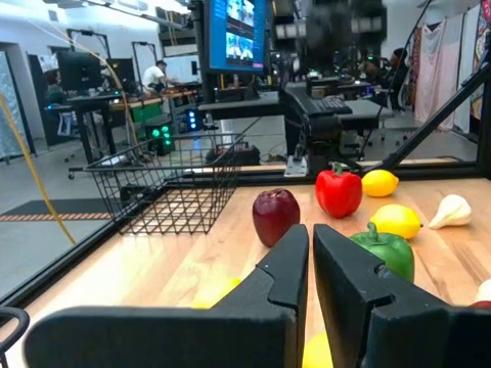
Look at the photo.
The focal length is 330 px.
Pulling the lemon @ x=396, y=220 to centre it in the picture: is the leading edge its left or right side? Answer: Left
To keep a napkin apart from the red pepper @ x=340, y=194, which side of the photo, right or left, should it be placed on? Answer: Left
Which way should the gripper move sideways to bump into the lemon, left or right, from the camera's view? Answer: Right
